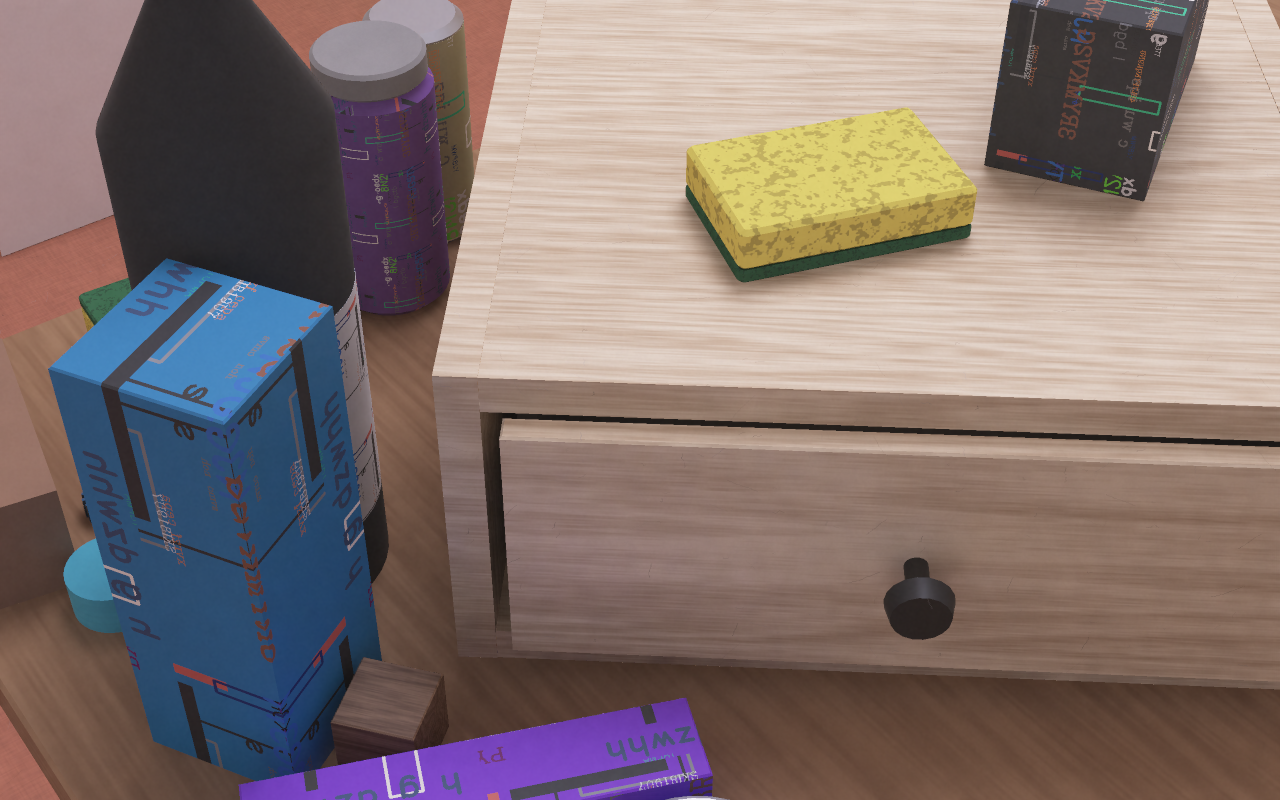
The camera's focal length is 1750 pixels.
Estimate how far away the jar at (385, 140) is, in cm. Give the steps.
True size: about 15.3 cm
Edges: (361, 21), (420, 308)
Size in pixels = sqrt((420 - 361)^2 + (308 - 21)^2) = 293 px
Depth = focal length * true size / size in pixels = 1750 * 15.3 / 293 = 91.4 cm
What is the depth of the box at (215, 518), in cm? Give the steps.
True size: about 9.8 cm
Edges: (95, 535), (359, 499)
Size in pixels = sqrt((359 - 95)^2 + (535 - 499)^2) = 266 px
Depth = focal length * true size / size in pixels = 1750 * 9.8 / 266 = 64.5 cm
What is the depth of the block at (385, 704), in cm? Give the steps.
True size: about 4.5 cm
Edges: (334, 714), (445, 694)
Size in pixels = sqrt((445 - 334)^2 + (714 - 694)^2) = 113 px
Depth = focal length * true size / size in pixels = 1750 * 4.5 / 113 = 69.7 cm
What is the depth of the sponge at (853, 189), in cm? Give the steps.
True size: about 10.8 cm
Edges: (699, 217), (960, 170)
Size in pixels = sqrt((960 - 699)^2 + (217 - 170)^2) = 265 px
Depth = focal length * true size / size in pixels = 1750 * 10.8 / 265 = 71.3 cm
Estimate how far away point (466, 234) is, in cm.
72.6
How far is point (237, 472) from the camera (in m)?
0.589
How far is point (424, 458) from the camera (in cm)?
85.8
